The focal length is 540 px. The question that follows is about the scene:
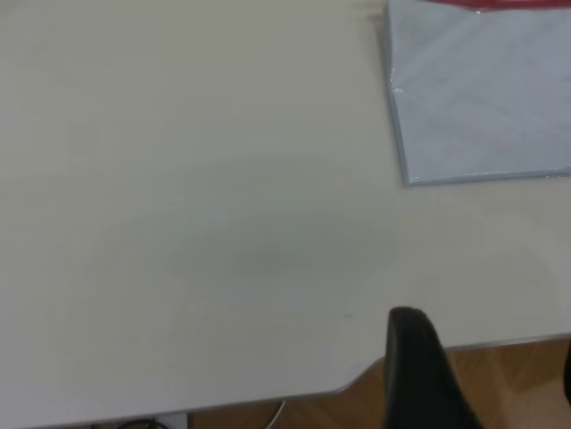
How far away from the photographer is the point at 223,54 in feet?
1.977

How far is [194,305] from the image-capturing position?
47.8 cm

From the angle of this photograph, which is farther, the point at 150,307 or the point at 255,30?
the point at 255,30

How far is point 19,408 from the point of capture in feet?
1.434

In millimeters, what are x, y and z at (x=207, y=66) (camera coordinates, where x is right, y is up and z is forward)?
(-91, 168, 595)

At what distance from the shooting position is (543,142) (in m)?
0.557

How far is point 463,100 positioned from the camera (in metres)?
0.577

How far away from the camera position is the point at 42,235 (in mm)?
504

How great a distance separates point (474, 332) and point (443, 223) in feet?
0.344

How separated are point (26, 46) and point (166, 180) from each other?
0.237 m

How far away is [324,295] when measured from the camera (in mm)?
484

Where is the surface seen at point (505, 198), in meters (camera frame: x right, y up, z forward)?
(0.207, 0.021, 0.532)

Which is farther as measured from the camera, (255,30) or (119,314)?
(255,30)

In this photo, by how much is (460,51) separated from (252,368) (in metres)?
0.405

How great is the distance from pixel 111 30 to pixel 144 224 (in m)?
0.247

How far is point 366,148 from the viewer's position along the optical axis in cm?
55.4

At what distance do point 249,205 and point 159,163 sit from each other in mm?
101

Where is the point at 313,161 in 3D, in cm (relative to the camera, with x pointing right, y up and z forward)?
(2.2, 6.0, 54.6)

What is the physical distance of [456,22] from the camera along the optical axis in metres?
0.618

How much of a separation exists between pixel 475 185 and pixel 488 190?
0.042ft
